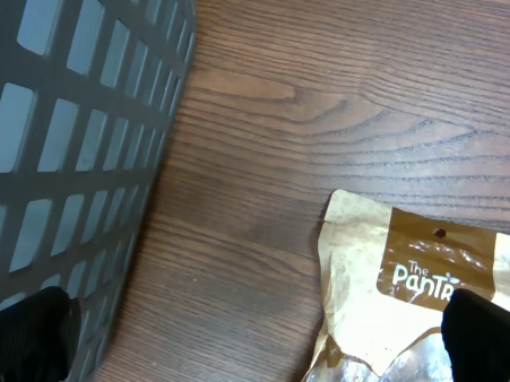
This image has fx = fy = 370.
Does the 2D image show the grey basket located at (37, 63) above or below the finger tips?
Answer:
above
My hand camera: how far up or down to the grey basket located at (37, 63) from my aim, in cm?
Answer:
up 5.5cm
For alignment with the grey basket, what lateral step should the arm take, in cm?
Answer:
left 6.5cm
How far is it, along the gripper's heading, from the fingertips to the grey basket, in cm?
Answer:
~4.7cm
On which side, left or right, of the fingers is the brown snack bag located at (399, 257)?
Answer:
right
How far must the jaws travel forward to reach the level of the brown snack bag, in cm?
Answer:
~12.4cm
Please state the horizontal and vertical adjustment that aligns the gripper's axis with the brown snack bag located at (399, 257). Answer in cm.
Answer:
right 10.0cm, down 8.0cm
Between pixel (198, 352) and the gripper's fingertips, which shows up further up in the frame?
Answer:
the gripper's fingertips
